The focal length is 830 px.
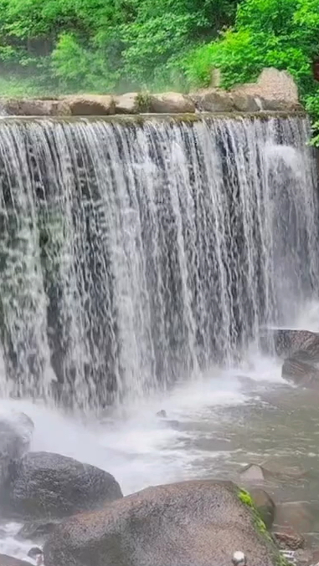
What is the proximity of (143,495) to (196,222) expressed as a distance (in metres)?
5.35

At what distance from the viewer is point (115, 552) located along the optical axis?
6099 mm

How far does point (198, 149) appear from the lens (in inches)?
437

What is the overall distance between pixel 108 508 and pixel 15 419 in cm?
224

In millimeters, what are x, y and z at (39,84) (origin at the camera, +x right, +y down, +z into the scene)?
(-2862, -4743, 19484)

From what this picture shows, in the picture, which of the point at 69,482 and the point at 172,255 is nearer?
the point at 69,482

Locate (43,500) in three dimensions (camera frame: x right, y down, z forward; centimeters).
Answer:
(-97, 182, 705)

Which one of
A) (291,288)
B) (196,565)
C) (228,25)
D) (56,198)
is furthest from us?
(228,25)

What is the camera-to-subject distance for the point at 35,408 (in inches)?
366

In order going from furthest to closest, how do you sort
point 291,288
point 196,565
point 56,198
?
point 291,288, point 56,198, point 196,565

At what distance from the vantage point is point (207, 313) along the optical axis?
11.5 meters

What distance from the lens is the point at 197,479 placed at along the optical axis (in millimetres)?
7560

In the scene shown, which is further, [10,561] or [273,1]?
[273,1]

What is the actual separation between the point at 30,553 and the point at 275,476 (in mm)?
2455

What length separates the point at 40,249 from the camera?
9441 mm

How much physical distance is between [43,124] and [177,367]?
12.1 ft

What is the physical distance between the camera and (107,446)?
8.81 m

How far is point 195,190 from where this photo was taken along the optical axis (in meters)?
11.1

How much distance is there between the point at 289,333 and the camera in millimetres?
11543

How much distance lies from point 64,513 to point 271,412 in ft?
11.0

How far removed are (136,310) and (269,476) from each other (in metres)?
3.37

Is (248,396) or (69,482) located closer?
(69,482)

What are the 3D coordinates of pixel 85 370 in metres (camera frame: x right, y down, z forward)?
(-0.88, 1.04, 9.93)
